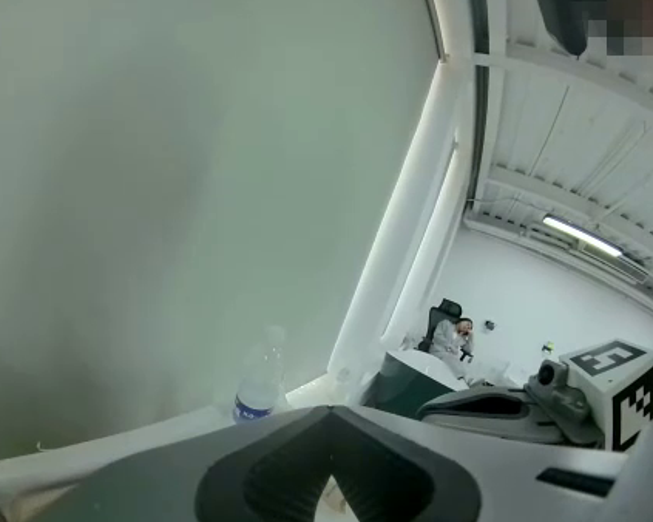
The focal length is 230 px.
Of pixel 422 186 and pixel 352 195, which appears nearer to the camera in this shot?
pixel 352 195

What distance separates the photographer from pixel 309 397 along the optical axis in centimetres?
100.9

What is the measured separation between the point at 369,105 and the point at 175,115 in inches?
26.39

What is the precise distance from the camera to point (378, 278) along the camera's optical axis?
3.849ft

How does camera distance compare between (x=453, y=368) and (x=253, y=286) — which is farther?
(x=453, y=368)

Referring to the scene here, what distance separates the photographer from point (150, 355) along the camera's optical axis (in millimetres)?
406

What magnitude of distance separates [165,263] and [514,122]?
2.669 meters

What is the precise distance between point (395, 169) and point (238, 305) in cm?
97.1

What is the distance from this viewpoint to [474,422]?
0.122 m

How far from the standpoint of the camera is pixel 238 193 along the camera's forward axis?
490 mm

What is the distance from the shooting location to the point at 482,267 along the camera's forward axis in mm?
3299

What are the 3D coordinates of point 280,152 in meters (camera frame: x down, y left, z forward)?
(-0.264, 0.111, 0.544)

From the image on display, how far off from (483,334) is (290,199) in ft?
12.258

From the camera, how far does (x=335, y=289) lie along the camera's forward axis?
1.005 meters

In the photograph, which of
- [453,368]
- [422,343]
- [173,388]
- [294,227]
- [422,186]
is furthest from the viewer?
[422,343]

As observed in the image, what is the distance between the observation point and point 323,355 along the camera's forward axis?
44.42 inches

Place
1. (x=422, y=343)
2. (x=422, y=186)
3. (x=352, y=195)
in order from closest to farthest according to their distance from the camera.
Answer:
(x=352, y=195) → (x=422, y=186) → (x=422, y=343)

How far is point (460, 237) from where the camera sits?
3544mm

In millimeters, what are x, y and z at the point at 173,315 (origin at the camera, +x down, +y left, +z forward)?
(109, 326, 437)

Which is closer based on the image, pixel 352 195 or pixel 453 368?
pixel 352 195

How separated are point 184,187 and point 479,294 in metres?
3.940

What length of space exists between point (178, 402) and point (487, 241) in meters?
4.189

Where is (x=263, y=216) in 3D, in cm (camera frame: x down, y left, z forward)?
(-11.0, 15.5, 57.0)
